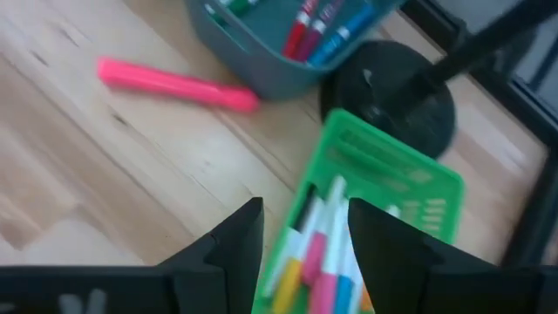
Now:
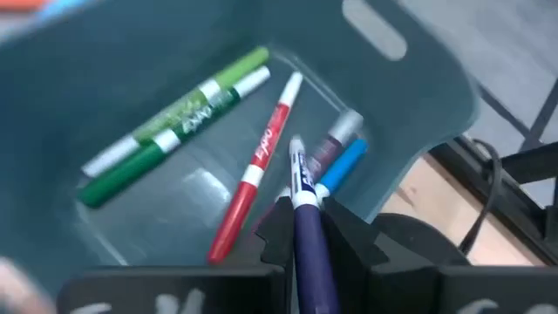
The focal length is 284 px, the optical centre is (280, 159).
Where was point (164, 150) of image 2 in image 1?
[249, 0]
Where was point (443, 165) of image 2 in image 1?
[426, 30]
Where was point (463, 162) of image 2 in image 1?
[439, 25]
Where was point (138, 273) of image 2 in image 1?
on the gripper
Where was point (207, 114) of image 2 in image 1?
out of view
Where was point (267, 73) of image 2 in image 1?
out of view
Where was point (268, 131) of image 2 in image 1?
out of view
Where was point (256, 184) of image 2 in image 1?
[305, 23]
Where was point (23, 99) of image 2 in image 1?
out of view
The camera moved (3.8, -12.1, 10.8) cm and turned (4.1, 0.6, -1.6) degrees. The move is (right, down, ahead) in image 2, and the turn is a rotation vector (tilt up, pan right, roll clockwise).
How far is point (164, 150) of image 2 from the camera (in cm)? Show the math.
In image 1: (249, 0)
Lens distortion: small
Without the rotation = (249, 0) rotated by (-4.1, -0.6, 1.6) degrees = (251, 25)
Parallax in y = 25 - 150 = -125 px
Pixels from centre = 25 - 159 = -134 px
Depth = (focal length * move down - pixels from centre * move ahead) / parallax = (284 * (-12.1) - (-134) * 10.8) / (-125) = (-3436.4 - (-1447.2)) / (-125) = -1989.2 / (-125) = 15.9 cm
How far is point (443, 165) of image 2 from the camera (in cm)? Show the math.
In image 1: (426, 30)
Lens distortion: small
Without the rotation = (426, 30) rotated by (-4.1, -0.6, 1.6) degrees = (421, 58)
Parallax in y = 58 - 165 = -107 px
Pixels from centre = 58 - 159 = -101 px
Depth = (focal length * move down - pixels from centre * move ahead) / parallax = (284 * (-12.1) - (-101) * 10.8) / (-107) = (-3436.4 - (-1090.8)) / (-107) = -2345.6 / (-107) = 21.9 cm
